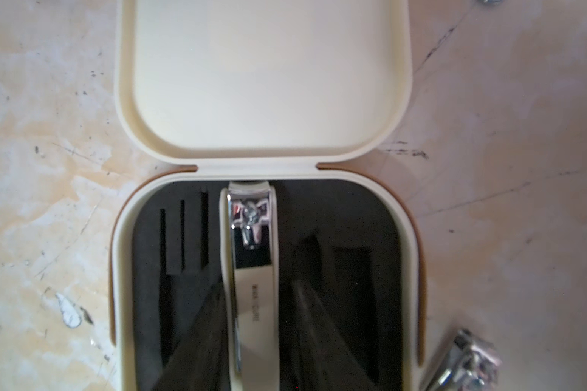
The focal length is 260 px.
If the robot visits the stubby clipper @ (462, 365) first and then the large clipper @ (252, 311), which way does it travel between them, left or right?
=> left
In Hebrew reading order, which of the stubby clipper @ (462, 365) or the large clipper @ (252, 311) would be read first?
=> the stubby clipper
